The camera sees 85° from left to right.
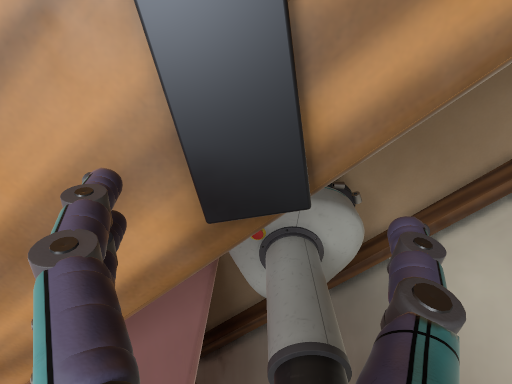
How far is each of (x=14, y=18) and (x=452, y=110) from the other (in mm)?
1062

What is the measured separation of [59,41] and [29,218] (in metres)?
0.09

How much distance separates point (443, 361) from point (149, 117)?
0.13m

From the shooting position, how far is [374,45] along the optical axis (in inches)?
4.32

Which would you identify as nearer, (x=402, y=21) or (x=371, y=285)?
(x=402, y=21)

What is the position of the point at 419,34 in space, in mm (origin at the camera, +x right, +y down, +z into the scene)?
(63, -60, 108)

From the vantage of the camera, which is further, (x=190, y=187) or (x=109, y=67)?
(x=190, y=187)

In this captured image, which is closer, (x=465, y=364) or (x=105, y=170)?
(x=105, y=170)

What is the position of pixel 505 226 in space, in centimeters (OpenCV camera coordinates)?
(77.7, 10.7, 87.6)

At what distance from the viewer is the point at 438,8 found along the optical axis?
10.4 centimetres

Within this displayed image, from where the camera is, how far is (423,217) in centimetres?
101.7

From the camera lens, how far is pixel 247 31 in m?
0.10

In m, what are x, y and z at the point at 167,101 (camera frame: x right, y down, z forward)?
(-0.035, -0.036, 0.111)

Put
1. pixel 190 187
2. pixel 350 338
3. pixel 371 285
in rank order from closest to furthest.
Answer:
pixel 190 187 < pixel 350 338 < pixel 371 285

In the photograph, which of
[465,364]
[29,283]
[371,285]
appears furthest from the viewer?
[371,285]

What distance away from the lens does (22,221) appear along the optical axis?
151mm

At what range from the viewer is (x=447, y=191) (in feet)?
3.31

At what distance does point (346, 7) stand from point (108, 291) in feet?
0.39

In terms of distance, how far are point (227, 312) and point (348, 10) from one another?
137.9 cm

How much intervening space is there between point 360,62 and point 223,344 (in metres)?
1.42

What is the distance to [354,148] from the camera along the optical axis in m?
0.13

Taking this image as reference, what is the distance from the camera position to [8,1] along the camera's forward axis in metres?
0.10

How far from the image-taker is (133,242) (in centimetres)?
15.6
